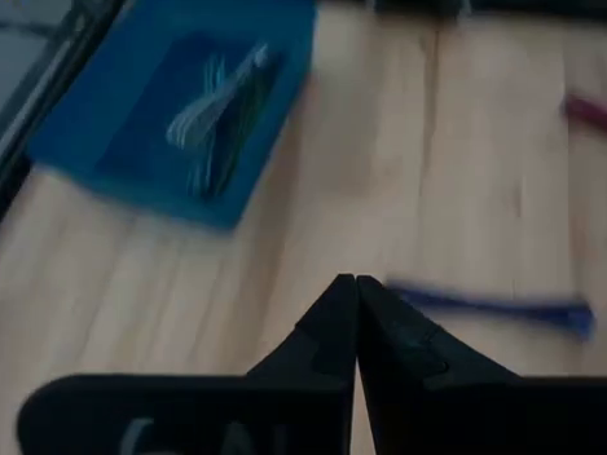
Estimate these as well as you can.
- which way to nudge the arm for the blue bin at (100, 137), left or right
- Left.
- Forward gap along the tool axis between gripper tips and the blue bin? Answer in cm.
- 33.1 cm.
